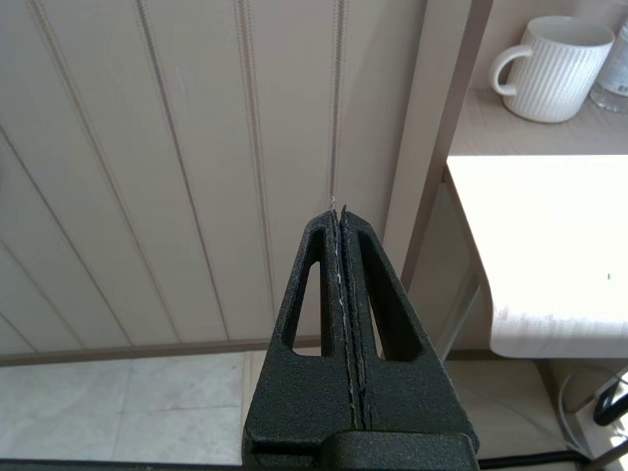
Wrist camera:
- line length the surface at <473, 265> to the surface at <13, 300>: 101.0 cm.
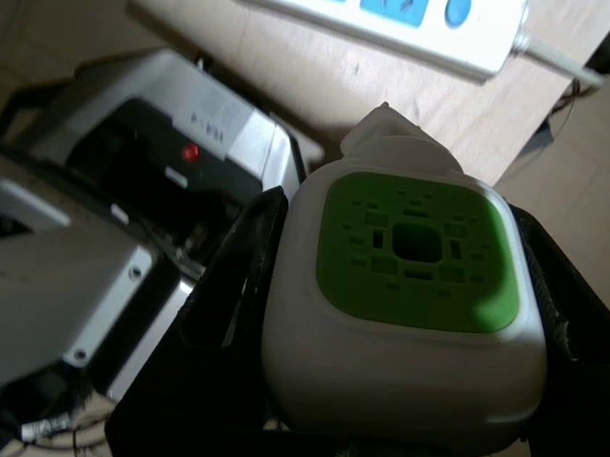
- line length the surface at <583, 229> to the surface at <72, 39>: 127.7 cm.
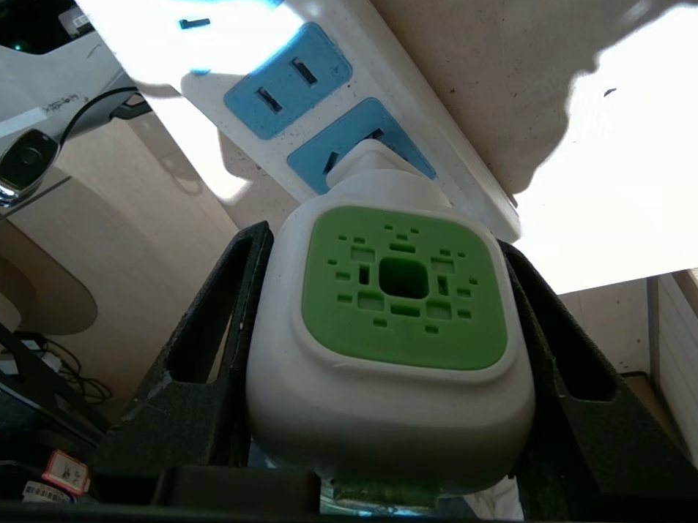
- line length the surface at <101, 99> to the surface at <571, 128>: 67.5 cm.
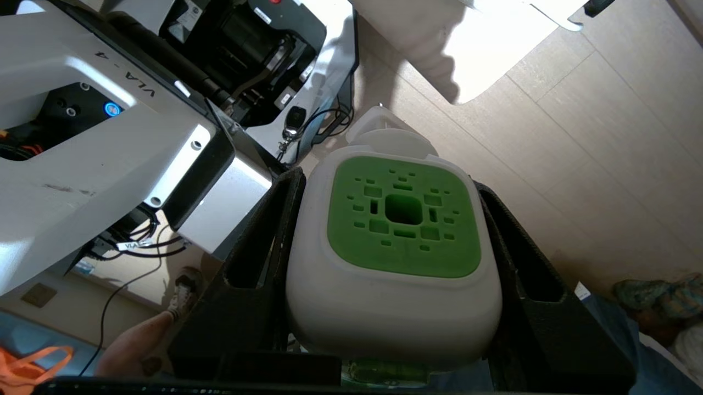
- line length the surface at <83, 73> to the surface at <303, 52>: 62.5 cm.
